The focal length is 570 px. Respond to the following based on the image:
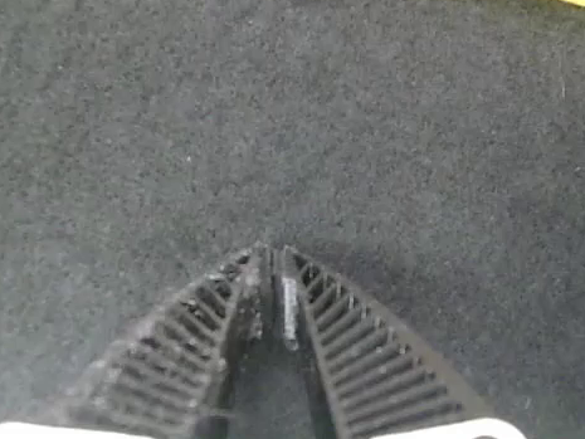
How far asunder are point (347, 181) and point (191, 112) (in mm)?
41

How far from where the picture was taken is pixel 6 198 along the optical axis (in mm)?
126

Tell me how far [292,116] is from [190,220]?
3.4 centimetres

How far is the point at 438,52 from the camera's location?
0.145 meters

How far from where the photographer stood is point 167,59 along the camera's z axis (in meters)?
0.131

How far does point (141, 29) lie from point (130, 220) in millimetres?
44

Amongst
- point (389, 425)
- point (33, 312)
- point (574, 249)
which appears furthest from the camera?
point (574, 249)

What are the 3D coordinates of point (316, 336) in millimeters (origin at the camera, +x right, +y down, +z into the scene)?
(4, 21, 107)

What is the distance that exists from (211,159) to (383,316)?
5.4 cm

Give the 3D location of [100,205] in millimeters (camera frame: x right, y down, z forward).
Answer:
(-43, -3, 129)

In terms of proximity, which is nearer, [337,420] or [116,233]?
[337,420]

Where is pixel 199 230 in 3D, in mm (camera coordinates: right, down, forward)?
(-21, 3, 133)

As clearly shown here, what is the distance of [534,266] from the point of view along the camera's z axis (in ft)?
0.479

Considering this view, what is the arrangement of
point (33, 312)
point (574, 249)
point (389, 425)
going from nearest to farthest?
1. point (389, 425)
2. point (33, 312)
3. point (574, 249)

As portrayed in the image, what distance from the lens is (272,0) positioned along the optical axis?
0.440 feet

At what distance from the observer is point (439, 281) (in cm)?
14.2

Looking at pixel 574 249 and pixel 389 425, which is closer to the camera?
pixel 389 425

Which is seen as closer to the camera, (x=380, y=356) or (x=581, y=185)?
(x=380, y=356)

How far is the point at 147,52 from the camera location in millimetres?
130

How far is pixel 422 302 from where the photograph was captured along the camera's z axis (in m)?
0.141

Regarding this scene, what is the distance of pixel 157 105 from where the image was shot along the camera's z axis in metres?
0.130

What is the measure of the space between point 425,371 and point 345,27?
0.277 feet
